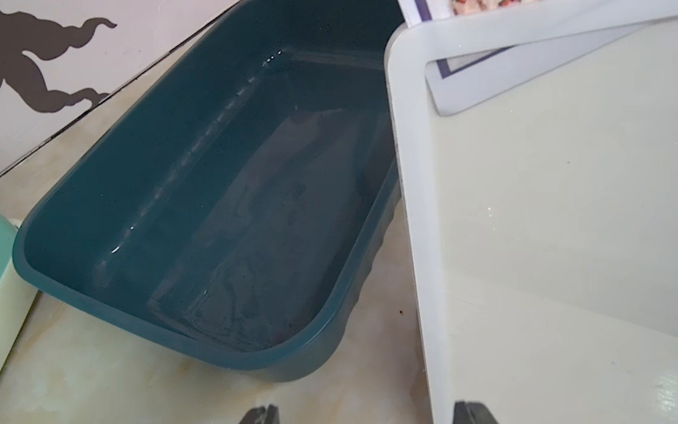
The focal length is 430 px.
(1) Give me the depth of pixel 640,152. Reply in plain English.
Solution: Estimated at 121 mm.
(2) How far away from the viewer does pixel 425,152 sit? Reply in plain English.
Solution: Its depth is about 121 mm.
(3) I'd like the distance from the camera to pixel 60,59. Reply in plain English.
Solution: Somewhere near 514 mm.
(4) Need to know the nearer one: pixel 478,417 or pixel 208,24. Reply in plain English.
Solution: Looks like pixel 478,417.
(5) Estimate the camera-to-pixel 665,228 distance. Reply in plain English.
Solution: About 136 mm from the camera.
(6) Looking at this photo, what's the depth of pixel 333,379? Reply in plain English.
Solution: 276 mm, roughly.
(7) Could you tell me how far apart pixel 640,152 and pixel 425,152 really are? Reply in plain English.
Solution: I'd say 64 mm.
